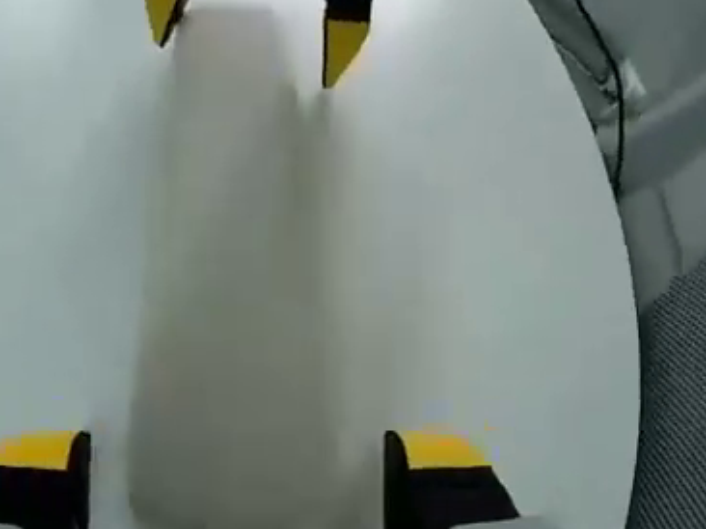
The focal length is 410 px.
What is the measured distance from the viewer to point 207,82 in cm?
18.9

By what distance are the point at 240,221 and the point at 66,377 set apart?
9.1 cm

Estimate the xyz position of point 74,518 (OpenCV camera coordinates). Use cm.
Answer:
(-5.5, 5.7, 6.0)

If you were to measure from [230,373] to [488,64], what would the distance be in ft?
0.95

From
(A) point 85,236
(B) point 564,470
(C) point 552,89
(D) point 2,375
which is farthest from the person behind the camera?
(C) point 552,89

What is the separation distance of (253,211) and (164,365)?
0.235ft

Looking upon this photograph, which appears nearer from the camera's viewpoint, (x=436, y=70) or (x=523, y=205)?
(x=523, y=205)

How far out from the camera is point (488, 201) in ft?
0.69

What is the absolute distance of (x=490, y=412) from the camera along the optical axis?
0.16 meters

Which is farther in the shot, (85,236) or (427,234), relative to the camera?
(427,234)

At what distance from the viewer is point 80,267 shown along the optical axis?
12.9 cm

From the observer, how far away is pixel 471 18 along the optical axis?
32.2cm

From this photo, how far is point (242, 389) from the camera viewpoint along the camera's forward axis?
0.431 feet

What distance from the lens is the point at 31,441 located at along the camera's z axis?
0.07m

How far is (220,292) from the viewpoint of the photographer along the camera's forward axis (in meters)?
0.14

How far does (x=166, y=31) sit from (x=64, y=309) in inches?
5.82

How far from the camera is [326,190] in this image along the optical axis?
0.18m

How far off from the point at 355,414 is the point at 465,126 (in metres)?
0.18

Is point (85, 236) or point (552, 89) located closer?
point (85, 236)

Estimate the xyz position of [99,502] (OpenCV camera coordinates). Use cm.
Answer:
(-7.7, 8.1, 9.8)

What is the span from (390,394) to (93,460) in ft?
0.35

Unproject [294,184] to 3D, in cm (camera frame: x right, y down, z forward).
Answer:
(-2.5, -3.5, 17.4)

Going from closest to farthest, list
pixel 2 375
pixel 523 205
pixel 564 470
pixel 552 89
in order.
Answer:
pixel 2 375
pixel 564 470
pixel 523 205
pixel 552 89
